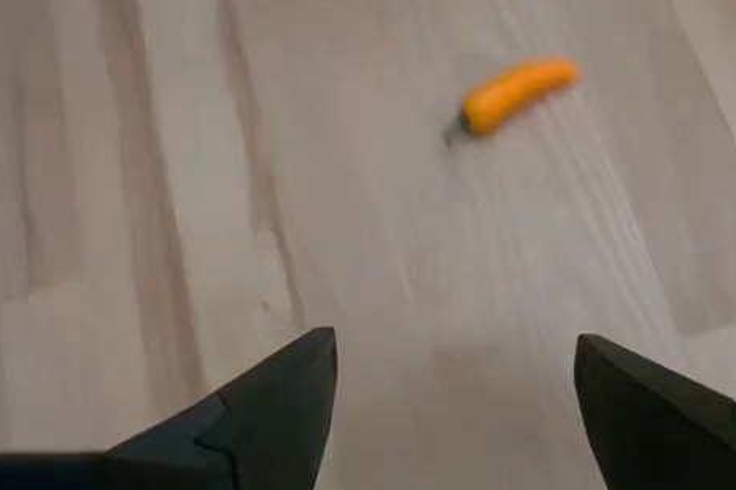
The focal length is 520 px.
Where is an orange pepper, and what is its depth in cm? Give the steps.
Position in the image: (514, 94)
Endpoints: (443, 135), (566, 59)
Apparent size = √((566 − 443)² + (135 − 59)²) = 145 px
Real size ≈ 5.9 cm
Distance from the camera = focal length × real size ÷ apparent size = 520 × 5.9 ÷ 145 = 21.2 cm
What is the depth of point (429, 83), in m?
0.224
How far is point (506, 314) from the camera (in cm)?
20.0
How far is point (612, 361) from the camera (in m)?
0.090
